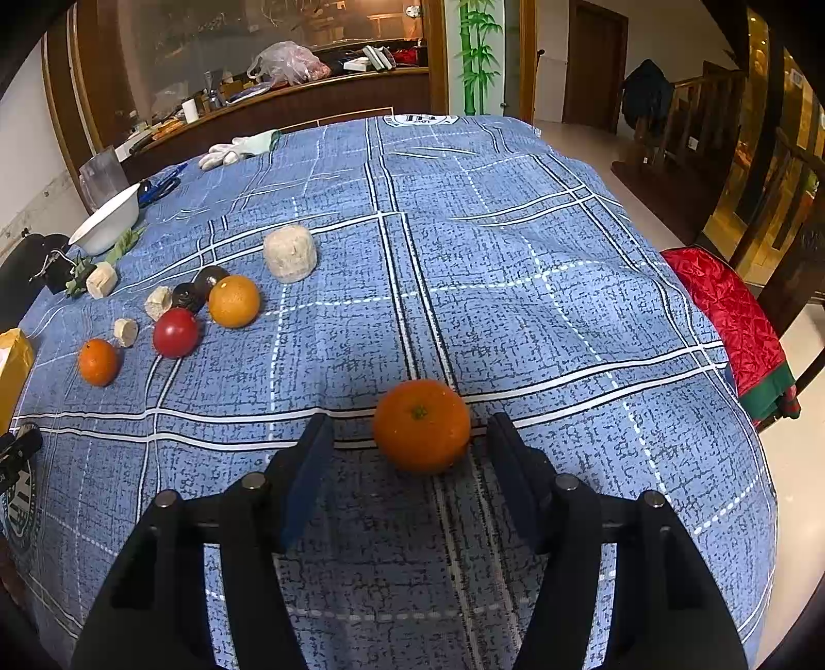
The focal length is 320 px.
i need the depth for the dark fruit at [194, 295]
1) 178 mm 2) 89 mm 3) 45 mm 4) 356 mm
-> 1
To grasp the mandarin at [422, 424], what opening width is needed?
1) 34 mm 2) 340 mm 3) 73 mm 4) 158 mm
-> 1
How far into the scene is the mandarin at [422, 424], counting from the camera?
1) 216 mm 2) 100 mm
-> 2
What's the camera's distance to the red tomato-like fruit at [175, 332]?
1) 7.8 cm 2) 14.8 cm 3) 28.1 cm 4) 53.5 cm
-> 2
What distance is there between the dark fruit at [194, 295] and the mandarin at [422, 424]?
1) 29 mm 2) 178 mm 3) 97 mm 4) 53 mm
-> 2
